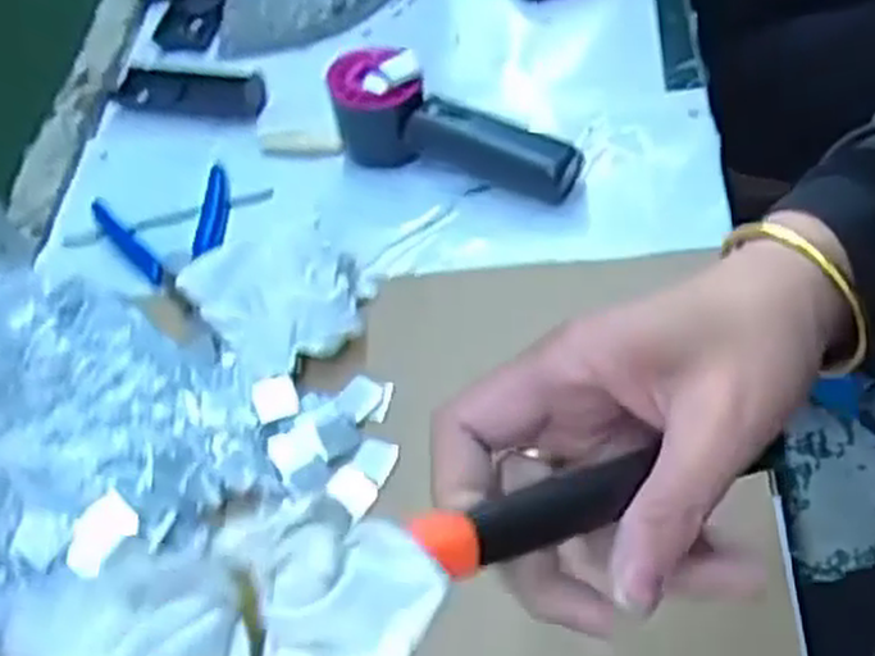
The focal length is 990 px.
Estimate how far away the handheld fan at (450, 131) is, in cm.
58.6
